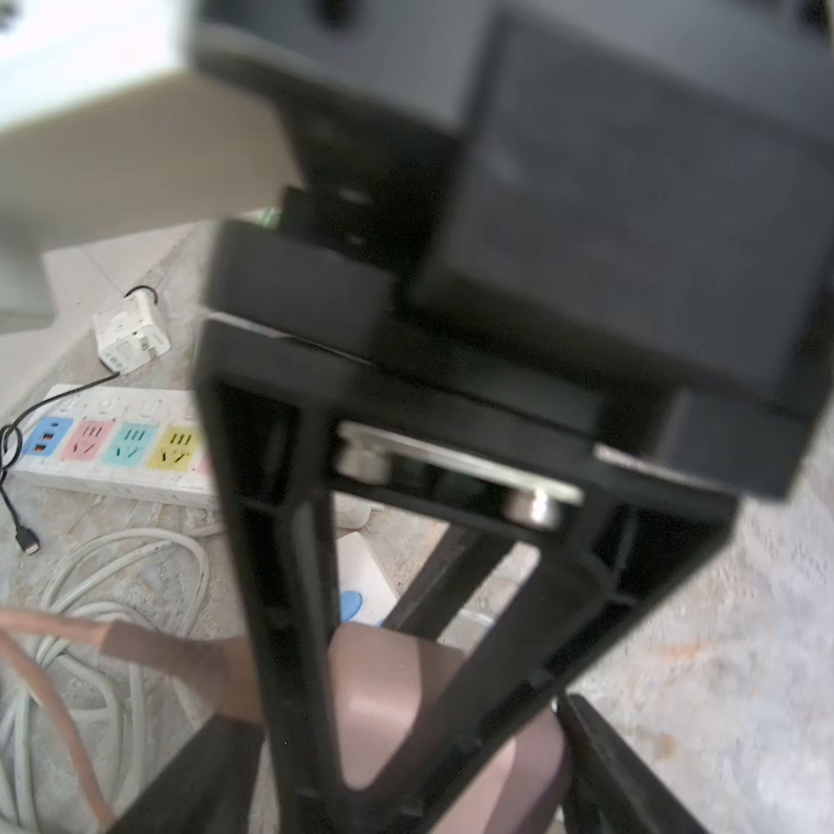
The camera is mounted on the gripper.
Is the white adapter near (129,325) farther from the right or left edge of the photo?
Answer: right
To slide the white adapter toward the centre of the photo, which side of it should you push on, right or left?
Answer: left
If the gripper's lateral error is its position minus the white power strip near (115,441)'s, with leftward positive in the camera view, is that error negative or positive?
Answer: negative
